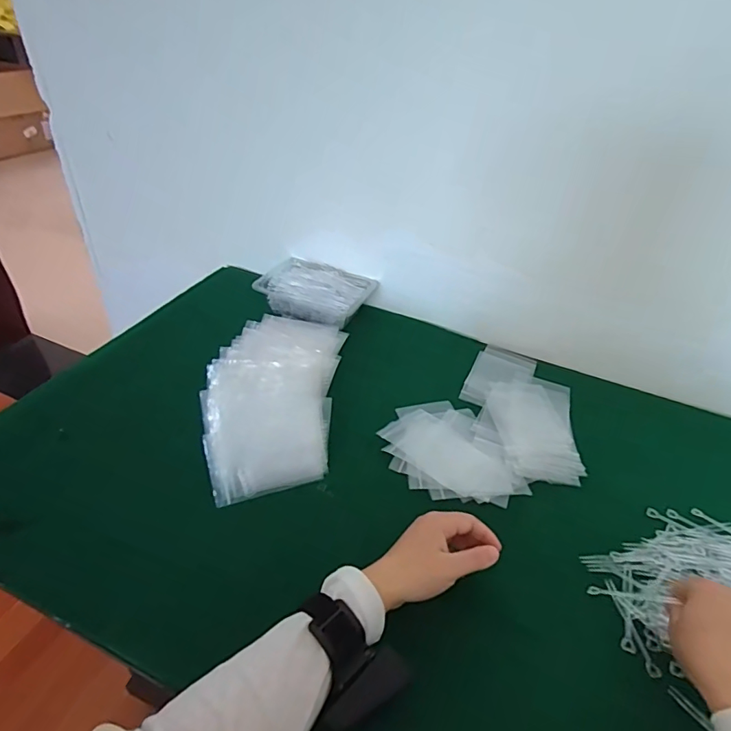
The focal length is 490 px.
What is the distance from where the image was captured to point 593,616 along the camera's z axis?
463 millimetres

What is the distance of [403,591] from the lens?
0.428 metres

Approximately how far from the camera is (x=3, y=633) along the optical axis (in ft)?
3.490

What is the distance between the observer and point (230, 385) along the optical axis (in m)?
0.585

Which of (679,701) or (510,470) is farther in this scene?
(510,470)

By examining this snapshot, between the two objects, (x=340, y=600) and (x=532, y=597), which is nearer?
(x=340, y=600)

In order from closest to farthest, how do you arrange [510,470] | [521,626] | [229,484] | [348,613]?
[348,613], [521,626], [229,484], [510,470]

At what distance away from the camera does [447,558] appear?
437 millimetres

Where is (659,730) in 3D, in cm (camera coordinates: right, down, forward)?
(23.9, 29.8, 39.9)

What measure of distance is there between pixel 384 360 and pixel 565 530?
0.328 metres

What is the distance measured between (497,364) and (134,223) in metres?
0.798

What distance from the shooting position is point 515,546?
1.683ft

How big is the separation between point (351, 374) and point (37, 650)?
98.7 cm

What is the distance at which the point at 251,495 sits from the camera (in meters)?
0.535

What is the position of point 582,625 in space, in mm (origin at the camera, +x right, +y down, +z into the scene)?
(202, 243, 456)

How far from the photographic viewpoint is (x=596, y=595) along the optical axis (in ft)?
1.574

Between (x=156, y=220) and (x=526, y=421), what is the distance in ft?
2.826

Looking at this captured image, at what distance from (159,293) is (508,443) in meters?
0.870

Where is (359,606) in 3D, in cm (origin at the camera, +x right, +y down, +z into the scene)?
(-0.5, 20.0, 40.4)

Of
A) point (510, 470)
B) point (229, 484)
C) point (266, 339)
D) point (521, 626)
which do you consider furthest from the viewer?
point (266, 339)

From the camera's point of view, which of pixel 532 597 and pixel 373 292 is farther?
pixel 373 292

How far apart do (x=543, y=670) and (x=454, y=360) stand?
16.58 inches

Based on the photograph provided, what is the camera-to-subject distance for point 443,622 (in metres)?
0.464
